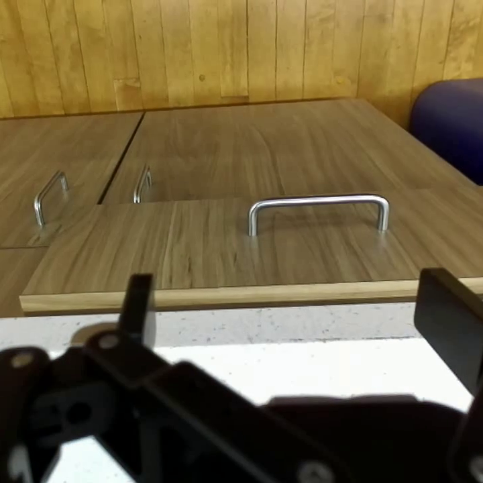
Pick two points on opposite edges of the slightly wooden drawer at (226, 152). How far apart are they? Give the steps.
True size ≈ 43.1 cm
Opposite edges: (123, 159), (419, 141)
Size in the image = √((419 − 123)² + (159 − 141)²) = 297 px
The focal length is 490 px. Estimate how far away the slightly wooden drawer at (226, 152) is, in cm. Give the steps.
Depth = focal length × true size / size in the image = 490 × 43.1 / 297 = 71.1 cm
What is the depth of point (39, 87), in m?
1.053
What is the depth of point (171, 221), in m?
0.426
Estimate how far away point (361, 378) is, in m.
0.298
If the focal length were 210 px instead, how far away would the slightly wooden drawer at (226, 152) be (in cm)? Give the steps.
Depth = focal length × true size / size in the image = 210 × 43.1 / 297 = 30.5 cm
